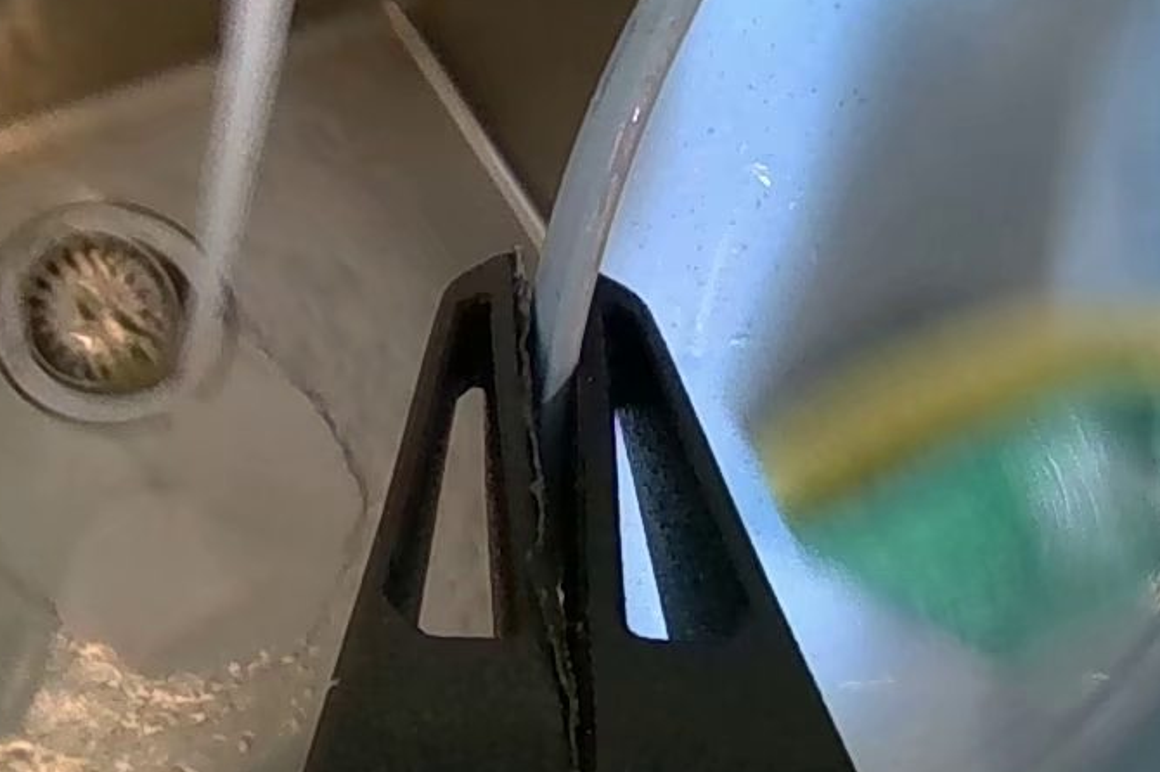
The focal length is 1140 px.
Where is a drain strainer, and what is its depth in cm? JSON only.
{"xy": [90, 293], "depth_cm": 57.3}
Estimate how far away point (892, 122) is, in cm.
16.6
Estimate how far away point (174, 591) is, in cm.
53.5
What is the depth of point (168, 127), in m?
0.616
